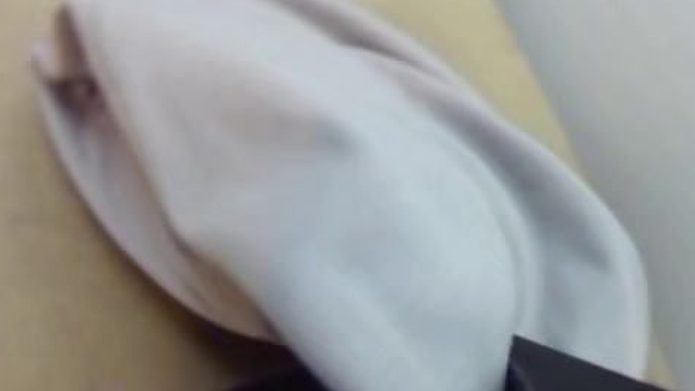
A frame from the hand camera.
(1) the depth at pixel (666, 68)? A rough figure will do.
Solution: Around 0.34 m
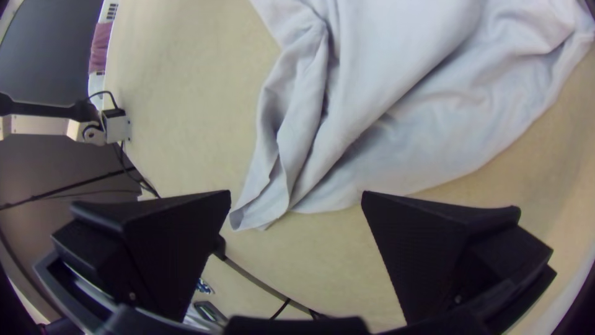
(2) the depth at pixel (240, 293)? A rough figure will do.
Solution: Around 0.29 m
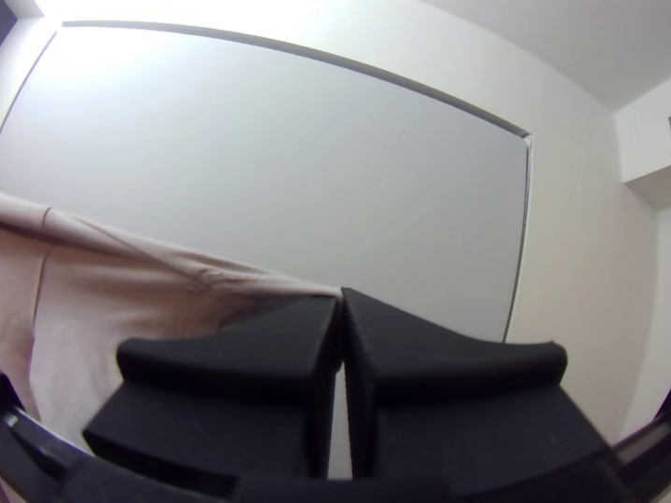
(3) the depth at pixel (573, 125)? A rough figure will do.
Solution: Around 0.39 m
